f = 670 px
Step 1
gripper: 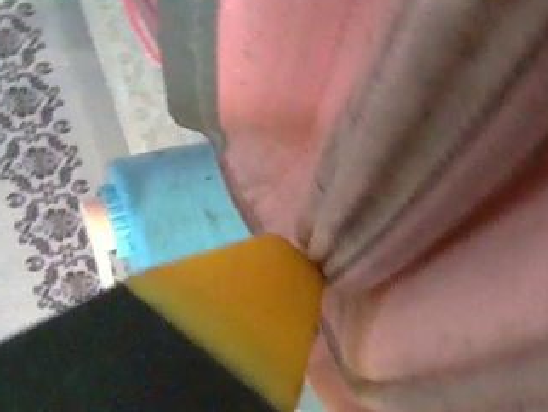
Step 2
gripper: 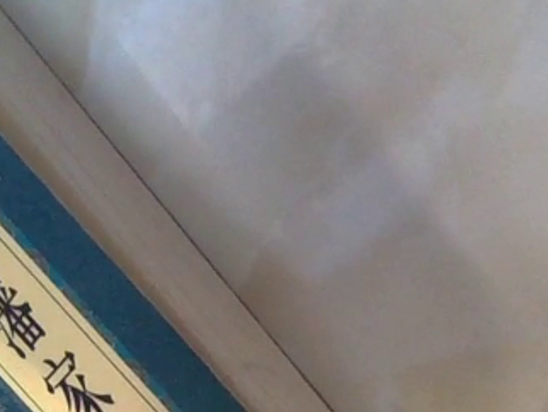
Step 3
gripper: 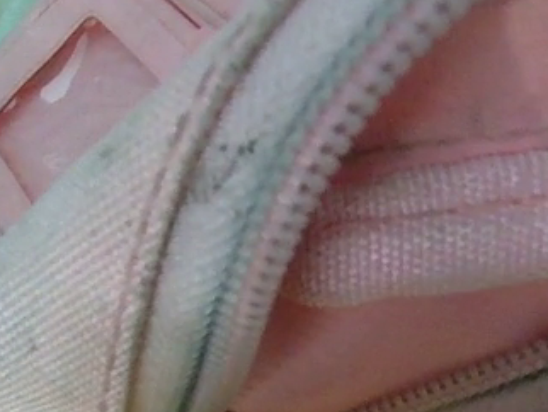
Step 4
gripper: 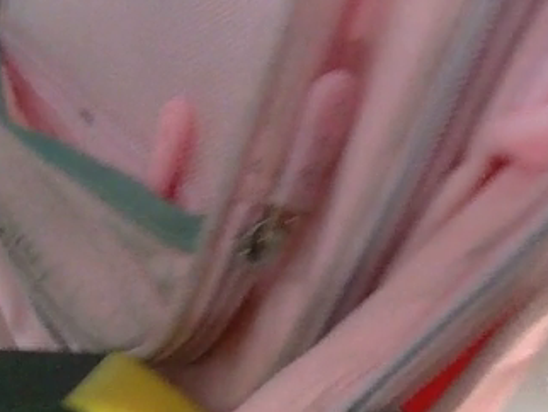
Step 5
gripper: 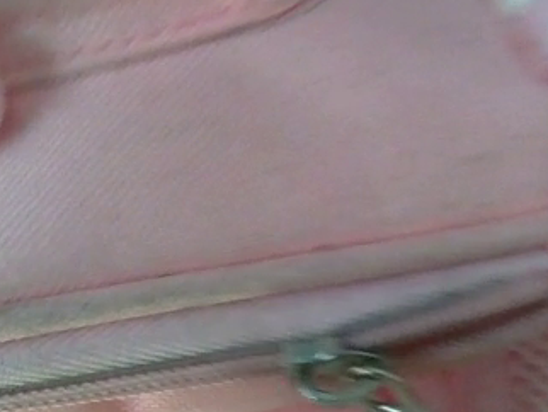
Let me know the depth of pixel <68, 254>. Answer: 116 mm
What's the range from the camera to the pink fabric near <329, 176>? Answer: 111 mm
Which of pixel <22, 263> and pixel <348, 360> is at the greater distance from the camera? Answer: pixel <22, 263>
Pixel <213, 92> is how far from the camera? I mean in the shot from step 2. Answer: 76 mm
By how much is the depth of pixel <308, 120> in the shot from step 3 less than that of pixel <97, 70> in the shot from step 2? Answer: 21 mm
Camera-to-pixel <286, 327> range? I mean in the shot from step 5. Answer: 95 mm
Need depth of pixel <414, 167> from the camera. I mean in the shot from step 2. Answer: 65 mm
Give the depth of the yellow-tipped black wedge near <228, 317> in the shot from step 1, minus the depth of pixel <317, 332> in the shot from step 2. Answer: 39 mm
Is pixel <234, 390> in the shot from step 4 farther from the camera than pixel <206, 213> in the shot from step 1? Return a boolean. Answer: false
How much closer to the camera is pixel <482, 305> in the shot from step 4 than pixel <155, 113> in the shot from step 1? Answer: 389 mm
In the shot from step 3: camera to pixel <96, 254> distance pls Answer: 73 mm
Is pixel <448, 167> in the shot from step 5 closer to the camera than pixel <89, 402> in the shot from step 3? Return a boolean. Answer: false
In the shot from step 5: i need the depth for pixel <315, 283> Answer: 98 mm
